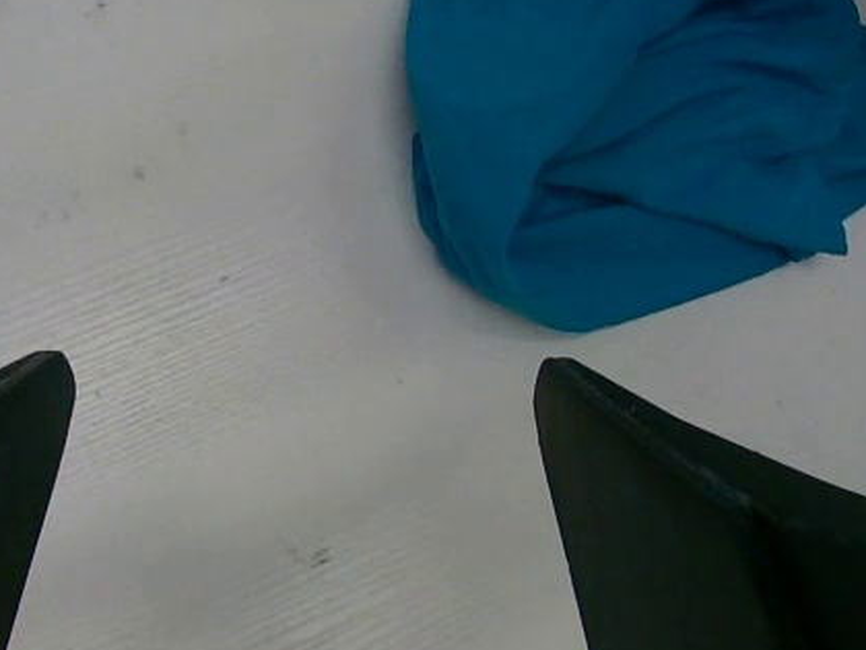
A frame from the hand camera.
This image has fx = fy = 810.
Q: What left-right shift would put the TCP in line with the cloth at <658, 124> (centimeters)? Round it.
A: 16 centimeters to the right.
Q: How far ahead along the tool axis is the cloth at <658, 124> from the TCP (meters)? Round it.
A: 0.22 meters.
